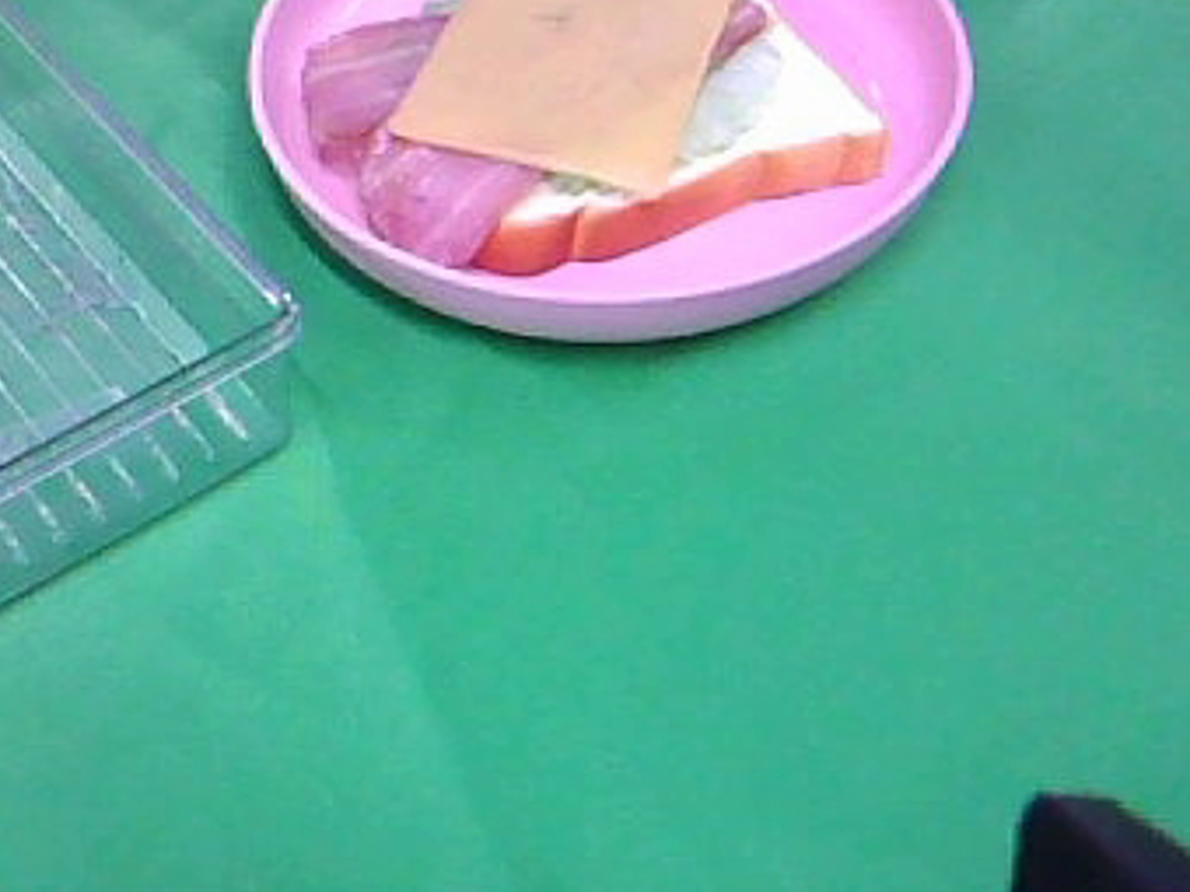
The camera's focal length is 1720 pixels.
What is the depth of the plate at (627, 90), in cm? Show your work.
Physical size ~ 20.8 cm
Endpoints: (250, 90), (971, 90)
Apparent size = 971 - 250 = 721 px
Distance from the camera = focal length * physical size / apparent size = 1720 * 20.8 / 721 = 49.6 cm
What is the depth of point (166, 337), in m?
0.49
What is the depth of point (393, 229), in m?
0.49
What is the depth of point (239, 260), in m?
0.44
